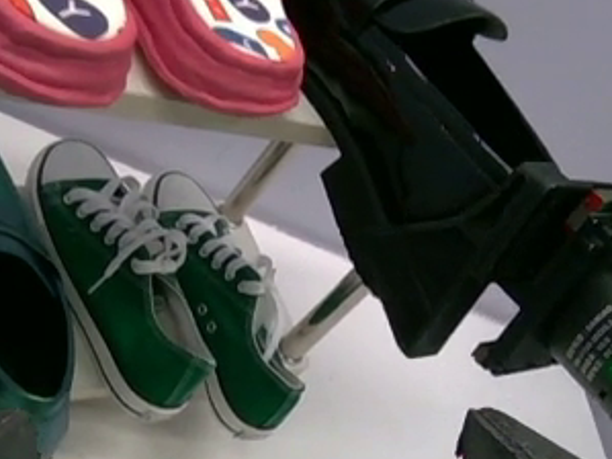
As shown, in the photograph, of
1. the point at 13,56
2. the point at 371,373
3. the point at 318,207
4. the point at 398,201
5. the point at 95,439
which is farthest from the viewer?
the point at 318,207

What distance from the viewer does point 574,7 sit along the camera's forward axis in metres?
0.77

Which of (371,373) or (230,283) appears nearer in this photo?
(230,283)

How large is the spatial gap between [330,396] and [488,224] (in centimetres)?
52.0

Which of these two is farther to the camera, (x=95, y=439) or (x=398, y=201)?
(x=95, y=439)

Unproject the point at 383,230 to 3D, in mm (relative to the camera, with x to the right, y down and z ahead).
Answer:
(36, 1, 382)

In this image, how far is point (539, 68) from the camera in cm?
81.9

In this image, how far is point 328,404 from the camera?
0.80 meters

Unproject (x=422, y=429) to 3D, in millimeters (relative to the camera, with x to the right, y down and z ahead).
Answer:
(128, 219, 862)

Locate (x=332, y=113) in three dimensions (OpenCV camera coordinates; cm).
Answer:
(1.3, -5.6, 40.8)

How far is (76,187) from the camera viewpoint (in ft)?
2.11

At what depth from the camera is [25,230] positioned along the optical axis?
1.877 feet

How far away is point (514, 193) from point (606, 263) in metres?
0.05

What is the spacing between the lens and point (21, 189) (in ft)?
2.14

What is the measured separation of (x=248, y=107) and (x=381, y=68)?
0.07 meters

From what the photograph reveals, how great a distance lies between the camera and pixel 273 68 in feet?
1.21

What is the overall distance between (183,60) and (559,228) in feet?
0.57

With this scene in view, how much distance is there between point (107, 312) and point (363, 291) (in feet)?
0.69

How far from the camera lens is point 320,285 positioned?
0.93 metres

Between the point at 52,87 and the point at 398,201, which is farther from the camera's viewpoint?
the point at 398,201

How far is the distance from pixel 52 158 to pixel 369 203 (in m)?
0.36

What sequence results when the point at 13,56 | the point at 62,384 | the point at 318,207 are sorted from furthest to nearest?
the point at 318,207 → the point at 62,384 → the point at 13,56

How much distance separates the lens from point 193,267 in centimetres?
66.4
